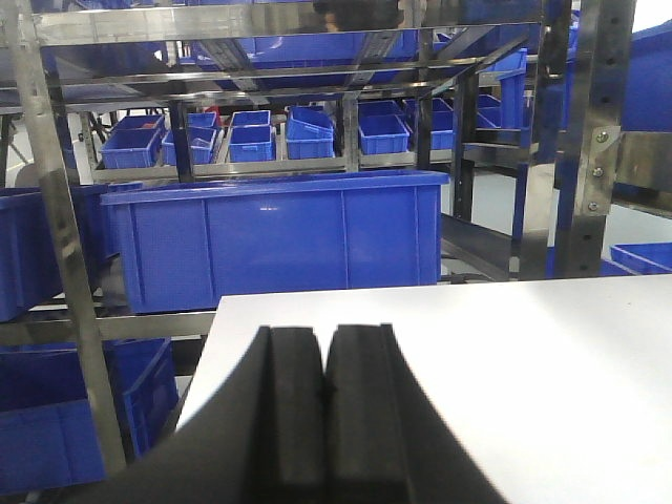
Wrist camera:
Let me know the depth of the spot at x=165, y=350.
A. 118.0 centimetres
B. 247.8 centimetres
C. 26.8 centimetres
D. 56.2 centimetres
A.
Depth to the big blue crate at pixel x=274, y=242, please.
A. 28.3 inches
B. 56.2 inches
A.
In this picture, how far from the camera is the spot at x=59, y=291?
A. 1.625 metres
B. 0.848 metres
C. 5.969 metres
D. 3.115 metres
B.
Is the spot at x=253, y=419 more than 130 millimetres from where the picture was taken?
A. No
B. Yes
A.
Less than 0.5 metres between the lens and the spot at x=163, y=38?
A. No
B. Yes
A.
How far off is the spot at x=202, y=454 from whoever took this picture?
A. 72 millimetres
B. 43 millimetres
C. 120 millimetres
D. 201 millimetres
A.
